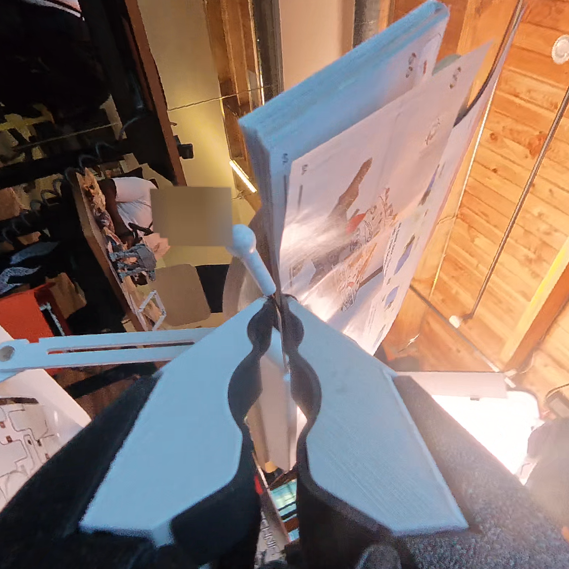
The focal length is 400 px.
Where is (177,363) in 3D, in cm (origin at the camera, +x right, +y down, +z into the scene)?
(-2.7, 2.2, 9.9)

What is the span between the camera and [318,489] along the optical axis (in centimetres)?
6.5

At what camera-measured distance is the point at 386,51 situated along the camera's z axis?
0.515 ft

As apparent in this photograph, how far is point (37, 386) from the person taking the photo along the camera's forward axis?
295 millimetres

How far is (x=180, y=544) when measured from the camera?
5.7 cm

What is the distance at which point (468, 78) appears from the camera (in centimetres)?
21.0

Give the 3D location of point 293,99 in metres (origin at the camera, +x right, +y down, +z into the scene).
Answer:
(0.003, -0.052, 0.128)

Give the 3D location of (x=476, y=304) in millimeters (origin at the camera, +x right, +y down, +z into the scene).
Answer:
(1752, 244, 3630)

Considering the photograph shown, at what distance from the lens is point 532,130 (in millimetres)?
2831

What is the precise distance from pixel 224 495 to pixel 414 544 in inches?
1.26

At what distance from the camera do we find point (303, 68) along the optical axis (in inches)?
143.90

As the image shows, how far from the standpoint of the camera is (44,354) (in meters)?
0.234

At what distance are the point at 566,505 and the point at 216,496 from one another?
0.285 m

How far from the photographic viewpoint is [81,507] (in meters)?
0.061
